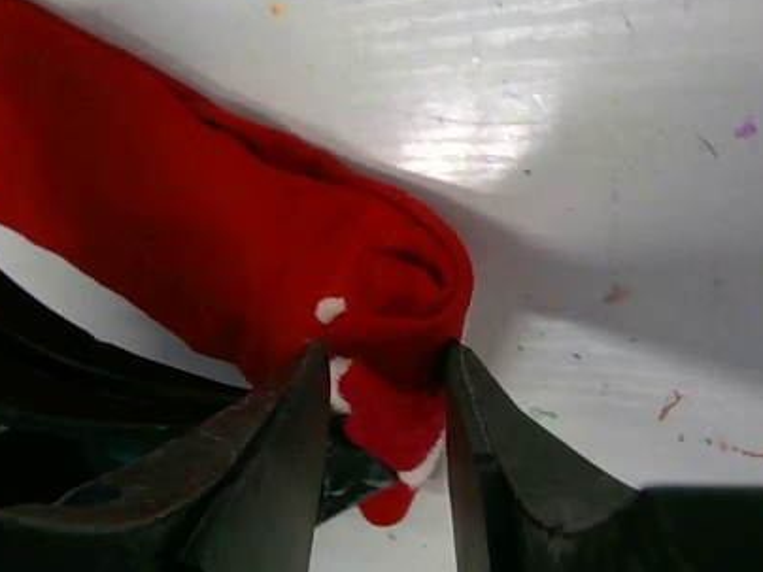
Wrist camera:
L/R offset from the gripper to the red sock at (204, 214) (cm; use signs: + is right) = -4.7
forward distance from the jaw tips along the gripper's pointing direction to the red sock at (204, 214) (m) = 0.049
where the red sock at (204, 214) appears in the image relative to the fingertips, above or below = above
